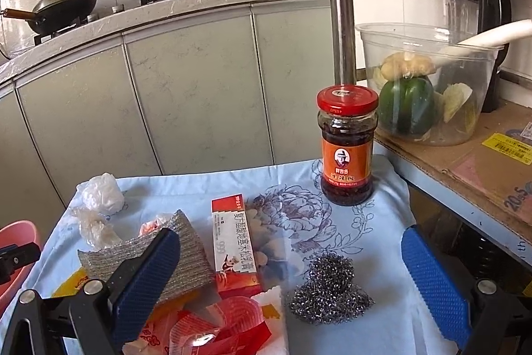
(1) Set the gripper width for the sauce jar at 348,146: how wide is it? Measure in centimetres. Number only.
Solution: 5.7
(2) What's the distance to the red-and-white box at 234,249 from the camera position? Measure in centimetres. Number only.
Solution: 26.3
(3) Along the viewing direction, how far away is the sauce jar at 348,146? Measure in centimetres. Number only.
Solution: 29.0
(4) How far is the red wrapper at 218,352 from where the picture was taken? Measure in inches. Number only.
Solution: 6.1
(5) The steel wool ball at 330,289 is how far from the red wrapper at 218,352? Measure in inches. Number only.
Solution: 4.2
